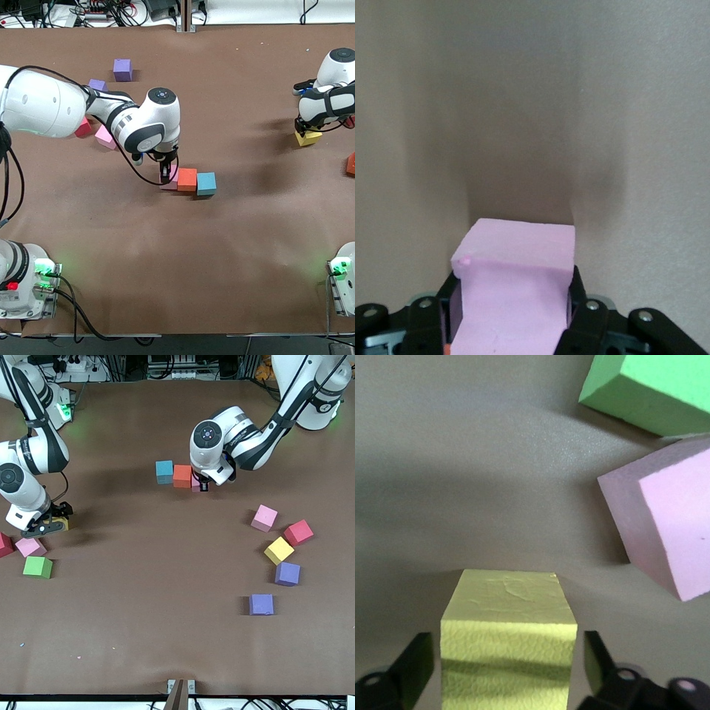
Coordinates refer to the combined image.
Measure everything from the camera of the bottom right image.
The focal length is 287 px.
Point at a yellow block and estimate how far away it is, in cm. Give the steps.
Location: (507, 611)
Edges: (440, 639), (574, 639)
Size in pixels = 574 - 440 = 134 px
Actual size ≈ 5.7 cm
Distance from the camera = focal length * actual size / size in pixels = 287 * 5.7 / 134 = 12.2 cm
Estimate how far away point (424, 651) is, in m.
0.139
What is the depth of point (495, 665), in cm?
12.2
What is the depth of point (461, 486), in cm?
16.9
